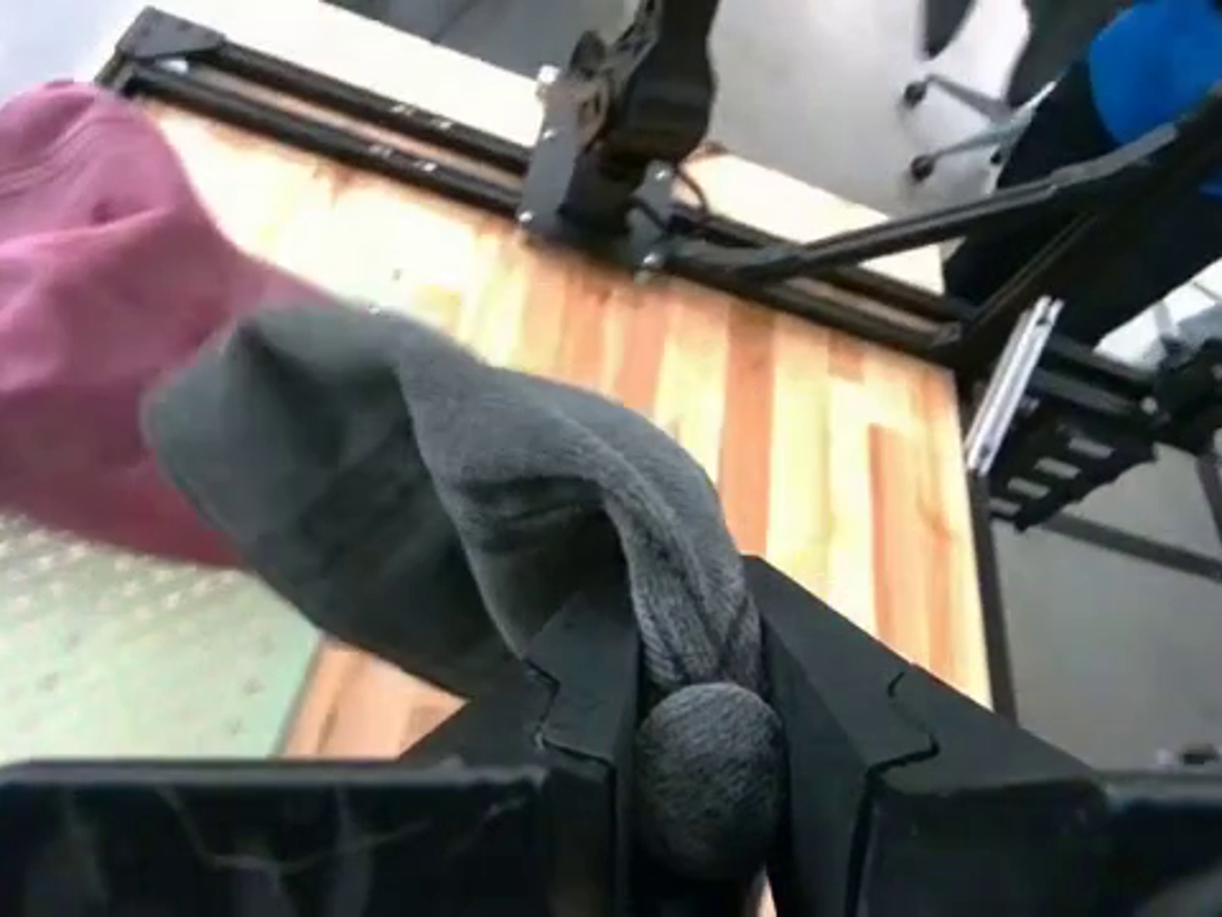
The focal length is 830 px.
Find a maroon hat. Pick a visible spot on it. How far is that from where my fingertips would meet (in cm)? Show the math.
Where the fingertips would meet: pixel (685, 609), depth ≈ 11.0 cm
Maroon hat: pixel (29, 276), depth ≈ 28.5 cm
Ahead = object depth - fingertip depth = 28.5 - 11.0 = 17.5 cm
Right of the fingertips ≈ -21.2 cm
Down from the fingertips ≈ -8.5 cm
Distance = √(ahead² + right² + down²) = √(17.5² + (-21.2)² + (-8.5)²) = 28.8 cm
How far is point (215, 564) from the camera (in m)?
0.330
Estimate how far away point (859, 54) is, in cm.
273.7
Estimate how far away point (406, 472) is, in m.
0.137
